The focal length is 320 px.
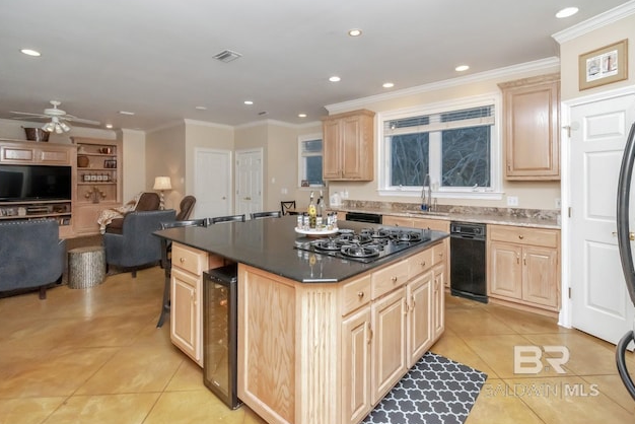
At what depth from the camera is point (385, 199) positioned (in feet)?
16.4

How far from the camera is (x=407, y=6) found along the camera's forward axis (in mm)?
2510

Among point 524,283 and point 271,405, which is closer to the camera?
point 271,405

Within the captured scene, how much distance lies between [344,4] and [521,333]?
3101mm

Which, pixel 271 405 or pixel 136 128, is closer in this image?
pixel 271 405

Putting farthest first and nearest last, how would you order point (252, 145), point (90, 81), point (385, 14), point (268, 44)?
point (252, 145) > point (90, 81) > point (268, 44) > point (385, 14)

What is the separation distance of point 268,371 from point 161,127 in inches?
288

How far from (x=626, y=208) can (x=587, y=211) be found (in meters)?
1.85

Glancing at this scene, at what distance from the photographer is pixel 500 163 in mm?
3932

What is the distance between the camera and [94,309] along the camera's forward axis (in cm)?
335

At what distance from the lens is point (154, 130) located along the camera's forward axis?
310 inches

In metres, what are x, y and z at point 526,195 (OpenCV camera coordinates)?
(2.40, -0.19, 3.72)

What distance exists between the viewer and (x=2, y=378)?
2.16m

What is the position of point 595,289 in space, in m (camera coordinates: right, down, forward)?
(2.37, 0.66, 2.76)

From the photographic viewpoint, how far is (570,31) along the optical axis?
2.89 m

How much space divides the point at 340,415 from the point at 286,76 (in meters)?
3.71

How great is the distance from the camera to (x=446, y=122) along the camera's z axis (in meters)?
4.40

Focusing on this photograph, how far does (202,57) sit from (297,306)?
10.2 feet

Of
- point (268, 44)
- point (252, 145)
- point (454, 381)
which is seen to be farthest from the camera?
point (252, 145)

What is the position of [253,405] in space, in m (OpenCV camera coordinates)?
(-0.35, 1.04, 1.74)

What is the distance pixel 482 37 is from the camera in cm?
301

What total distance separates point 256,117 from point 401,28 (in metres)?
4.08

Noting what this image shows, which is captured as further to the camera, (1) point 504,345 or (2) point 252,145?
(2) point 252,145
